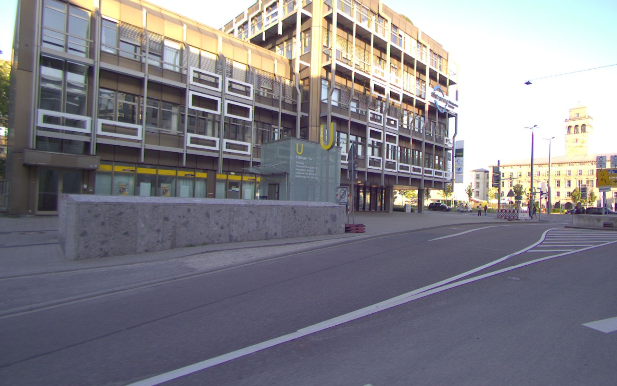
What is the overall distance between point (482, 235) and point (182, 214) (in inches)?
435

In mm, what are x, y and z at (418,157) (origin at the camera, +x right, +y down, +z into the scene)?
(13131, -4118, 40028)

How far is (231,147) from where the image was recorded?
24.0 metres

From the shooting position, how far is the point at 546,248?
374 inches

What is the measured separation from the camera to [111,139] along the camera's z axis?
19.0 metres

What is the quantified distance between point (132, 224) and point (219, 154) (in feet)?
51.2

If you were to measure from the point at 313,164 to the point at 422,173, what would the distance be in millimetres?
26103

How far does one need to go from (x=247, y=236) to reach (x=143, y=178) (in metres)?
18.2

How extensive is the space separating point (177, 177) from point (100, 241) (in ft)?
52.4

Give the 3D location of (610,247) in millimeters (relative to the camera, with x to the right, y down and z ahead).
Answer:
(9120, 1581, 10034)

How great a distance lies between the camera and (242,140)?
2467 cm

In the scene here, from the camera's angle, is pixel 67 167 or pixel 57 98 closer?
pixel 67 167

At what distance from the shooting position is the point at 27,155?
1633 centimetres

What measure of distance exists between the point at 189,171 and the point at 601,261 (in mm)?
21845

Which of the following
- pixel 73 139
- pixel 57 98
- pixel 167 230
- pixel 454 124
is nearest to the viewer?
pixel 167 230

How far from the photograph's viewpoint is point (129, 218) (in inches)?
323

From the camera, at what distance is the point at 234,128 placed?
29.2 m

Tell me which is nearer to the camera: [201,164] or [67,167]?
[67,167]

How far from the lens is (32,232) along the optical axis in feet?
38.3

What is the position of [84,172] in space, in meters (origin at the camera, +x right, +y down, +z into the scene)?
(-12.53, -1.10, 19.04)

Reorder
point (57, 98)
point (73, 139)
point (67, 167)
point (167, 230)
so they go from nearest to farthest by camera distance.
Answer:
1. point (167, 230)
2. point (67, 167)
3. point (57, 98)
4. point (73, 139)

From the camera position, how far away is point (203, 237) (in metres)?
9.32

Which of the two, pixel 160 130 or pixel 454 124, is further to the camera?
pixel 454 124
